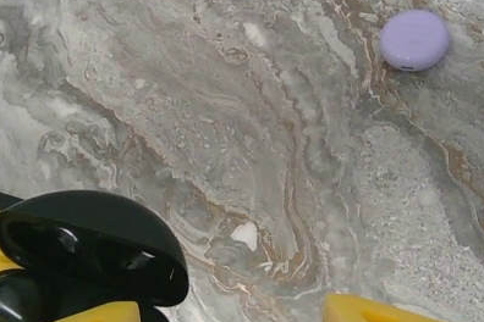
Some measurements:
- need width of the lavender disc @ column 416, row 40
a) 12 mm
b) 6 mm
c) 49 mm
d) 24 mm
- c) 49 mm
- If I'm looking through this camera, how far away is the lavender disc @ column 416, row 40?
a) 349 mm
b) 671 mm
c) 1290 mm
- a) 349 mm
